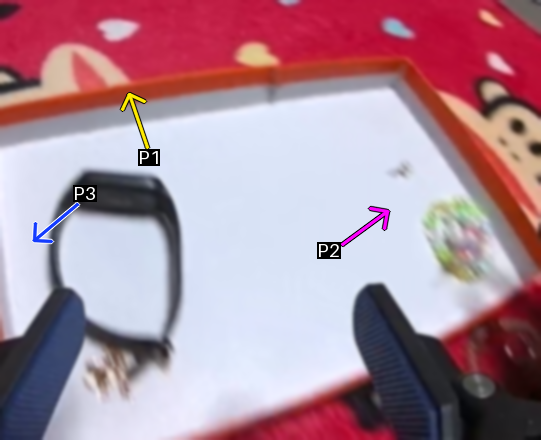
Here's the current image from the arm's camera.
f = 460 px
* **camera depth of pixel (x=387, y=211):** 27.8 cm
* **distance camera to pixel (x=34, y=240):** 21.4 cm
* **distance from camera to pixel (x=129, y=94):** 25.3 cm
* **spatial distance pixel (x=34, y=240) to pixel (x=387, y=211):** 20.2 cm
